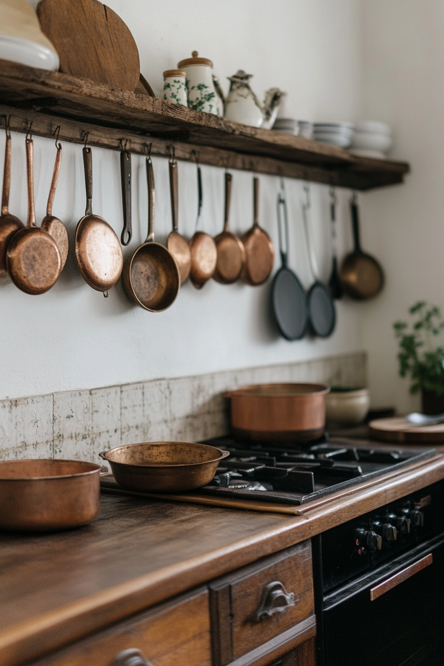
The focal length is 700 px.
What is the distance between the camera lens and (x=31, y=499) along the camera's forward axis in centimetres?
123

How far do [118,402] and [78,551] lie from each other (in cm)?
69

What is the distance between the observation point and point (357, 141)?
2.65 meters

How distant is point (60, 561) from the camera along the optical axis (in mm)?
1124

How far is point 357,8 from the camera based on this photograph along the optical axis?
2858 millimetres

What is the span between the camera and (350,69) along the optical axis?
283 centimetres

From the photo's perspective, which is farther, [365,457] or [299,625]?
[365,457]

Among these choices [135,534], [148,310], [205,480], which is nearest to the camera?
[135,534]

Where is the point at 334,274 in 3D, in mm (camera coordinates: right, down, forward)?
(437, -228, 2701)

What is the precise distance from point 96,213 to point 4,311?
38 centimetres

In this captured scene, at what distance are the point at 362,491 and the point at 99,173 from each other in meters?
1.03

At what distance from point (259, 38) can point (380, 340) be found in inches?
50.2

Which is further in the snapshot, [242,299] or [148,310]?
[242,299]

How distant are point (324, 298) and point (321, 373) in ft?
0.94

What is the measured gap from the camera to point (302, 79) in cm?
258

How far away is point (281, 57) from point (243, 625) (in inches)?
77.3

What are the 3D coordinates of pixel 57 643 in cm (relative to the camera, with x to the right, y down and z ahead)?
(-21, 40, 91)

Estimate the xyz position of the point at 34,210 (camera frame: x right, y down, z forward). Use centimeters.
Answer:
(-44, -29, 164)

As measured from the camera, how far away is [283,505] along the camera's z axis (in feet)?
4.61

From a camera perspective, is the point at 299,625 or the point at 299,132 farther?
the point at 299,132

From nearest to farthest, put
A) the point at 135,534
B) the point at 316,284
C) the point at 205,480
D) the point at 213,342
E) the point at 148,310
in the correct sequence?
1. the point at 135,534
2. the point at 205,480
3. the point at 148,310
4. the point at 213,342
5. the point at 316,284

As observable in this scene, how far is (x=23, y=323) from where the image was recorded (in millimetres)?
1628

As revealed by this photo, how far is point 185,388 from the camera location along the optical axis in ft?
6.74
